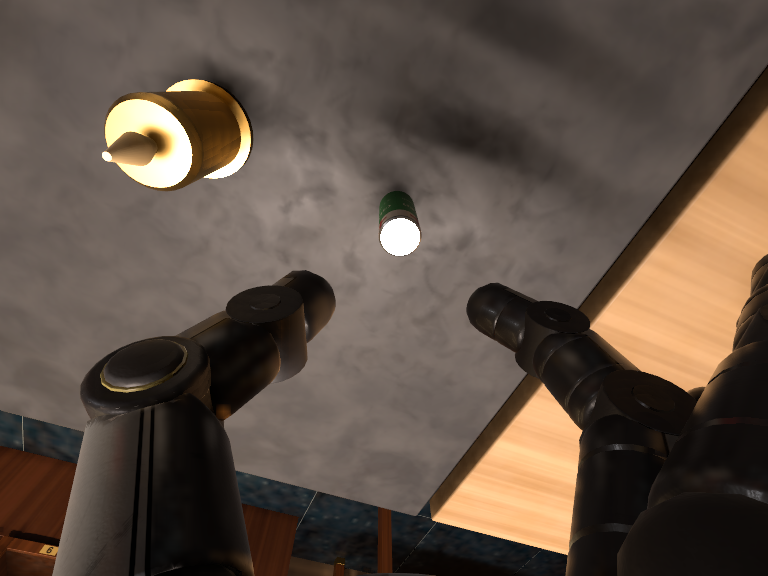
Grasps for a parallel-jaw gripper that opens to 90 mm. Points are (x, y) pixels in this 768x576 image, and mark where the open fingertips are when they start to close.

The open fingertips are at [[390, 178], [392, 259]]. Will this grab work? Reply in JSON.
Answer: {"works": true}

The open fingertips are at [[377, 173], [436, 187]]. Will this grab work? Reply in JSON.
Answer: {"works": false, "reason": "slips"}

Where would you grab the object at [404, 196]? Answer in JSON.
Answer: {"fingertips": [[363, 225], [433, 216]]}

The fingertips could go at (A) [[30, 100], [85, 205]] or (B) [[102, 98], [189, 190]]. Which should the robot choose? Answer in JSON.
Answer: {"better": "B", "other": "misses"}

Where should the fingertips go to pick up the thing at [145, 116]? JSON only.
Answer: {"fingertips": [[111, 80], [180, 203]]}

